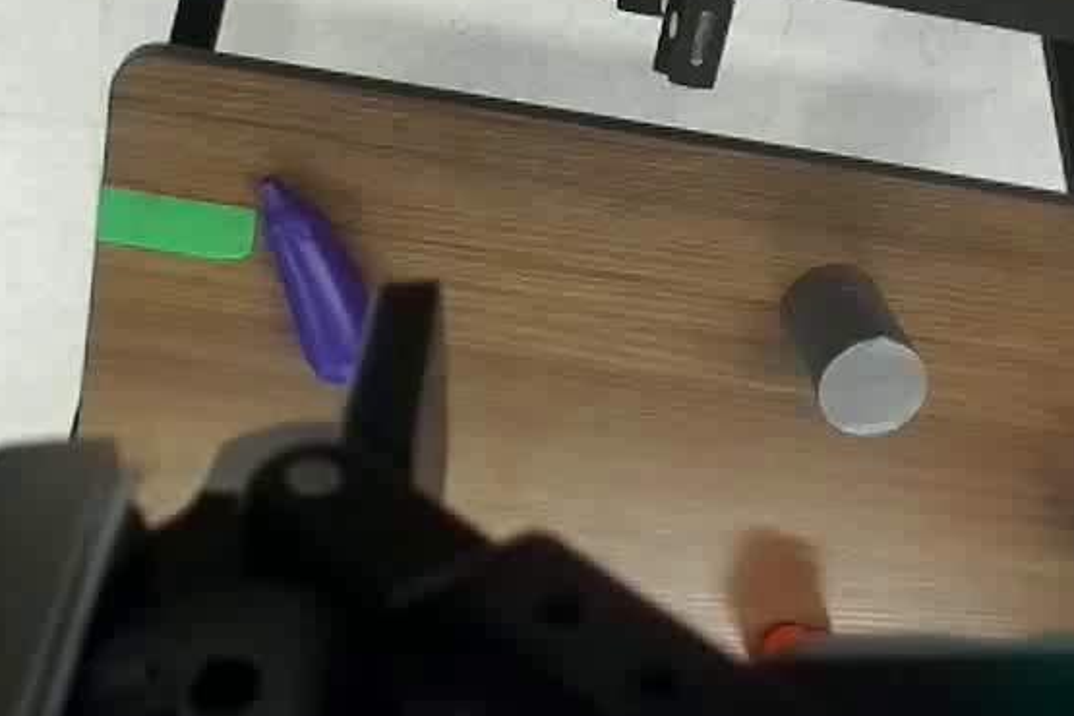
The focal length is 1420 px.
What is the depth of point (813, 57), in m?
1.32
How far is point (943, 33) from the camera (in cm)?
132.9
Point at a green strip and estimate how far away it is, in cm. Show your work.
Location: (144, 219)
Edges: (99, 214), (254, 237)
Apparent size = sqrt((254 - 99)^2 + (237 - 214)^2) = 157 px
True size ≈ 6.1 cm
Depth = focal length * true size / apparent size = 1420 * 6.1 / 157 = 55.2 cm
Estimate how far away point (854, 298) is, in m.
0.57
